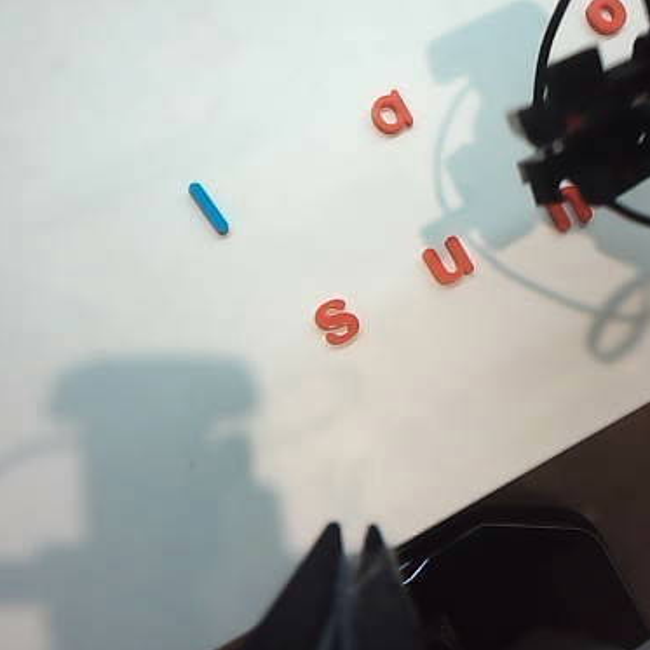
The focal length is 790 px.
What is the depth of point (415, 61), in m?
0.47
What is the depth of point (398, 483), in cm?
40.5
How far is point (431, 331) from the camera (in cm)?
42.8
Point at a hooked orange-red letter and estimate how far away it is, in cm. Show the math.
Position in the image: (340, 323)
Opposite edges: (324, 302), (348, 340)
Size in pixels = sqrt((348 - 324)^2 + (340 - 302)^2) = 45 px
Physical size: about 2.4 cm
Distance = focal length * physical size / size in pixels = 790 * 2.4 / 45 = 42.1 cm
